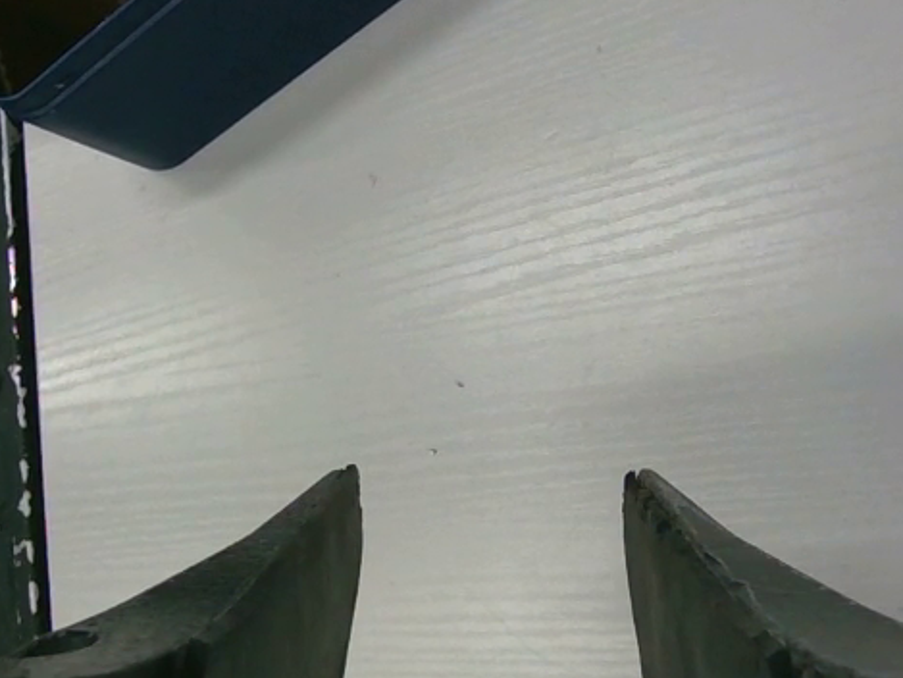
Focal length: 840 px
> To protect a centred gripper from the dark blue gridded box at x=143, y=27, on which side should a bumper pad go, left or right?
left
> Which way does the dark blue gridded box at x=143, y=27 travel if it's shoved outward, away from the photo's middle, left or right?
left
